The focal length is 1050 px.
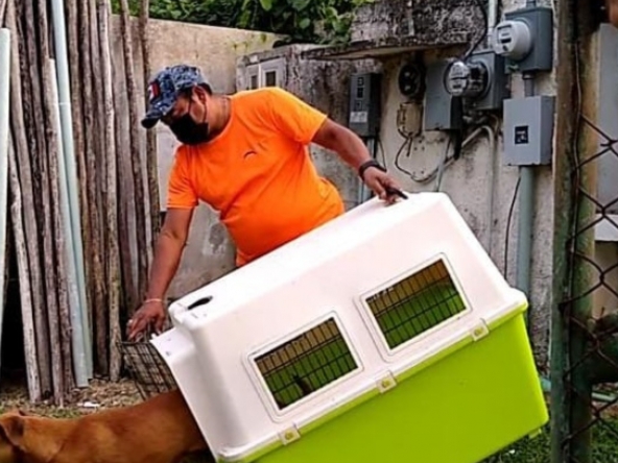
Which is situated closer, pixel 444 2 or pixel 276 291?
pixel 276 291

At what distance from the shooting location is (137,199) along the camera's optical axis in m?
5.80

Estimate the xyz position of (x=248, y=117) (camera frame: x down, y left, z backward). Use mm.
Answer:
(-381, 200, -3521)

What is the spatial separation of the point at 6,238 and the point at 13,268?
0.70 feet

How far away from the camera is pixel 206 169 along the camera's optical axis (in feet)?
11.6

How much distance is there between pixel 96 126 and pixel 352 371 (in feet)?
10.6

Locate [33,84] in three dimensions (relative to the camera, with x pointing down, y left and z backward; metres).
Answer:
(-0.75, 1.40, -5.41)

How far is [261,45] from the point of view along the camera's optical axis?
7.07 m

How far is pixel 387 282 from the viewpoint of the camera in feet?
9.25

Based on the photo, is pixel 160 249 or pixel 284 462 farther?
pixel 160 249

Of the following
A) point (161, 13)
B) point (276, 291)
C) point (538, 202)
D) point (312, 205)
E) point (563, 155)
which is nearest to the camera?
point (563, 155)

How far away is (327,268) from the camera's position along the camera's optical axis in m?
2.79

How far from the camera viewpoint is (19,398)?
202 inches

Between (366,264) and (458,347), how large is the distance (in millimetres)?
346

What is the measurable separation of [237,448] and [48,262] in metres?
2.76

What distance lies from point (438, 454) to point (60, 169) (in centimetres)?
308

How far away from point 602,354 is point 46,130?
4.40m

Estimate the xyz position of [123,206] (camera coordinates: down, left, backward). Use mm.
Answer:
(-134, 1014, -5778)

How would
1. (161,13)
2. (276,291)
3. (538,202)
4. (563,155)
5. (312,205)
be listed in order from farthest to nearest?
(161,13) → (538,202) → (312,205) → (276,291) → (563,155)

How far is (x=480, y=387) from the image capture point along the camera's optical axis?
292 centimetres

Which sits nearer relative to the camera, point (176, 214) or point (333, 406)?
point (333, 406)

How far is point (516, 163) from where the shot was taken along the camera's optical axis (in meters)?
5.27

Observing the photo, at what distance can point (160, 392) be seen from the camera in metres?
3.79
